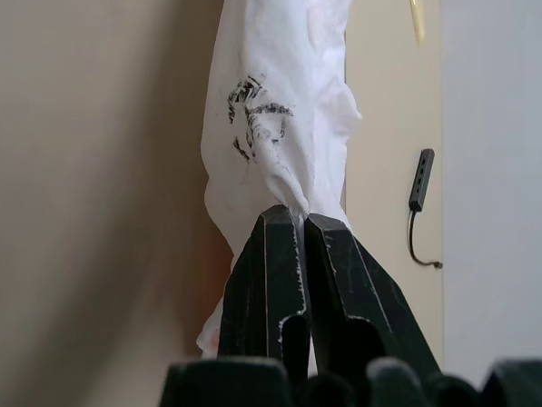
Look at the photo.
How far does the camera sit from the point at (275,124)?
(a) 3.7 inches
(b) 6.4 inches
(a) 3.7 inches
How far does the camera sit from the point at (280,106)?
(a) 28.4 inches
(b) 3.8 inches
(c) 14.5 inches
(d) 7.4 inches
(b) 3.8 inches
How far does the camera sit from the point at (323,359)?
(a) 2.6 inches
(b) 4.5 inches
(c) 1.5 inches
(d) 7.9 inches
(a) 2.6 inches
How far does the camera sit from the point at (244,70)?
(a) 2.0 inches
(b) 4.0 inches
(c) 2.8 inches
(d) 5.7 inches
(b) 4.0 inches
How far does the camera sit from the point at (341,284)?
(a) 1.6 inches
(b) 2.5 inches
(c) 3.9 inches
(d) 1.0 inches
(b) 2.5 inches
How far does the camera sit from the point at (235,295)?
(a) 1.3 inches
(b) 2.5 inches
(b) 2.5 inches
